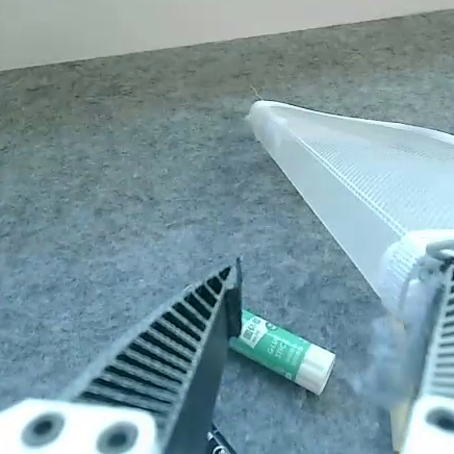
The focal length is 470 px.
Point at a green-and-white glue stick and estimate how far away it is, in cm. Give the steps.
Location: (292, 362)
Opposite edges: (273, 370), (291, 333)
Size in the image = √((291 - 273)² + (370 - 333)²) = 41 px
Physical size ≈ 2.0 cm
Distance = focal length × physical size / size in the image = 470 × 2.0 / 41 = 22.9 cm
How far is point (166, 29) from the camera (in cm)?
48.0
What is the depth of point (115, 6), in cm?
45.2
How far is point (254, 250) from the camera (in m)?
0.301
